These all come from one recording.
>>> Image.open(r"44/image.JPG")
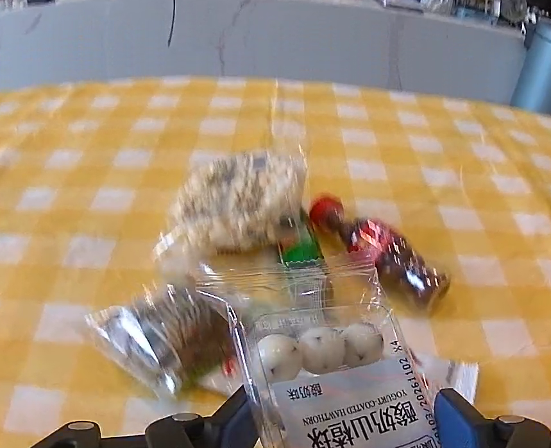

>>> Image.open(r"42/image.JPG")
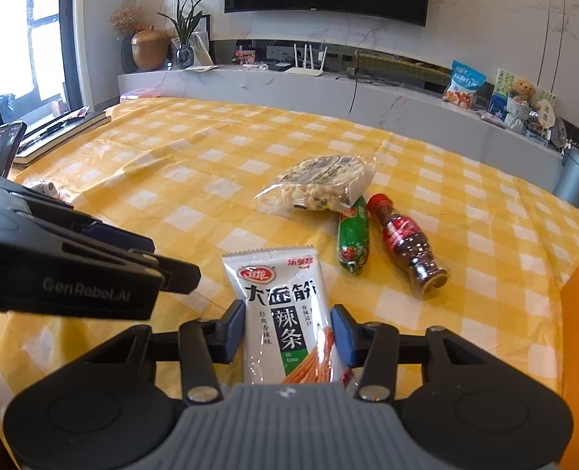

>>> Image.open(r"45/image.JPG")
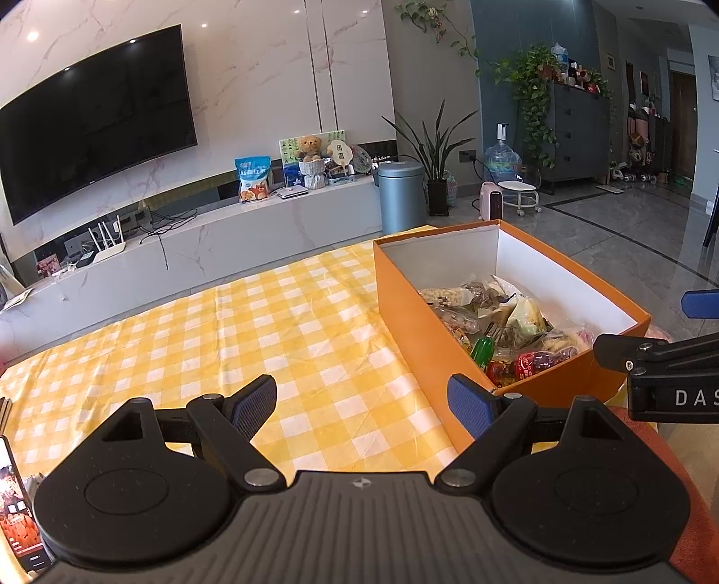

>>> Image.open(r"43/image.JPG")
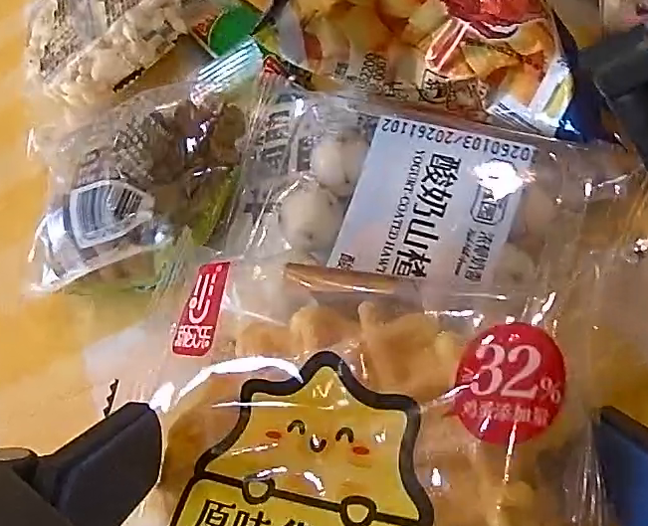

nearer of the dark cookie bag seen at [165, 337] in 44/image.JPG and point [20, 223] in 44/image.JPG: the dark cookie bag seen at [165, 337] in 44/image.JPG
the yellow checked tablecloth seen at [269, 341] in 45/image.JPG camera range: 18.2in
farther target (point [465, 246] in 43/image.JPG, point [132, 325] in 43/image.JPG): point [132, 325] in 43/image.JPG
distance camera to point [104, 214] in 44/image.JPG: 12.4in
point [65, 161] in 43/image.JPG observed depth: 8.1in
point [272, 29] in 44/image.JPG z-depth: 55.6in
